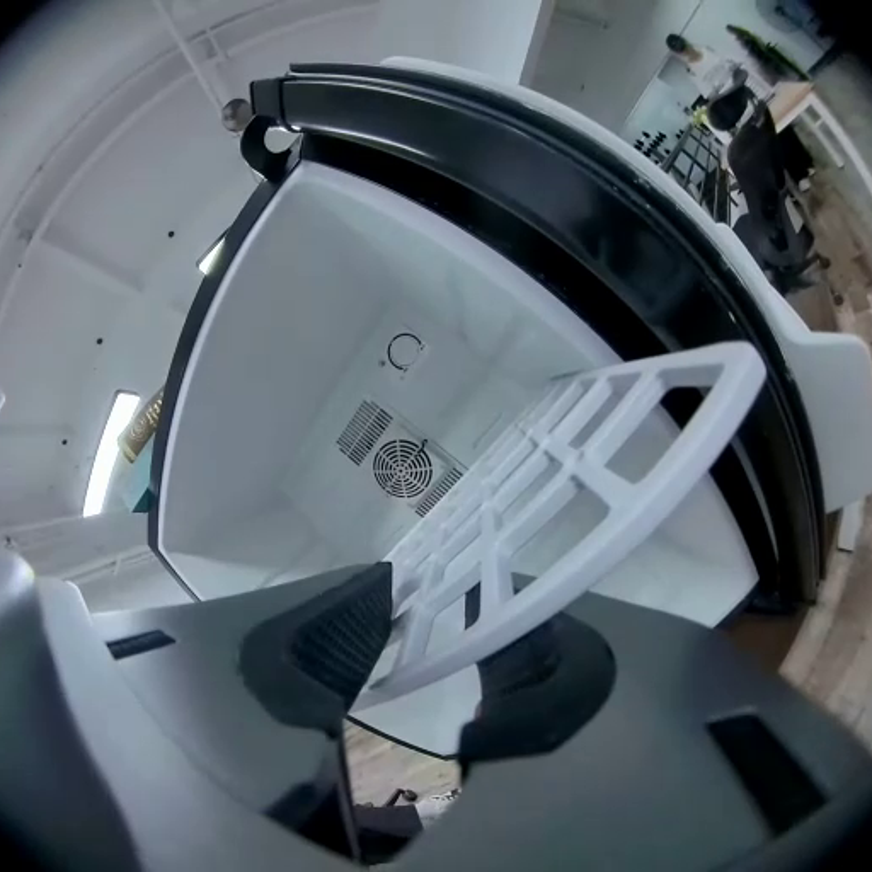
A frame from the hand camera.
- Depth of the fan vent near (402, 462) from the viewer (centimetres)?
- The fan vent near (402, 462) sits about 33.2 centimetres away.
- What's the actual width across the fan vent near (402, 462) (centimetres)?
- 7.9 centimetres wide.
